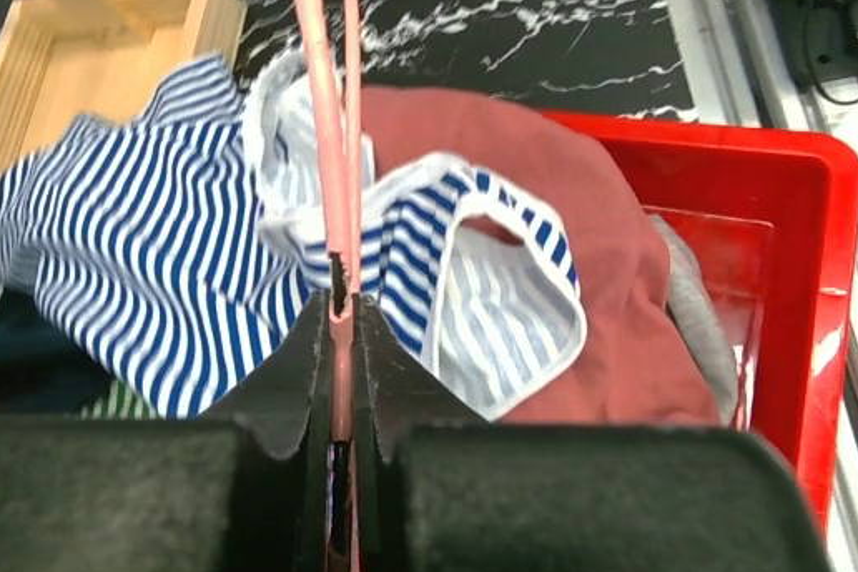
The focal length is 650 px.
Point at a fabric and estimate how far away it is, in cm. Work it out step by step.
Position in the image: (690, 308)
Edges: (654, 217), (734, 412)
Size in pixels = √((734 − 654)² + (412 − 217)²) = 211 px
Physical size ≈ 10.9 cm
Distance = focal length × physical size / size in pixels = 650 × 10.9 / 211 = 33.6 cm
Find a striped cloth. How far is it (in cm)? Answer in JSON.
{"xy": [162, 236], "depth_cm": 36.9}
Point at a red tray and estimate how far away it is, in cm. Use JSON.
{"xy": [764, 203], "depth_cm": 33.7}
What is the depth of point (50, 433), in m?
0.034
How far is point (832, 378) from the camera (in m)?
0.265
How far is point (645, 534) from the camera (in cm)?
3.1
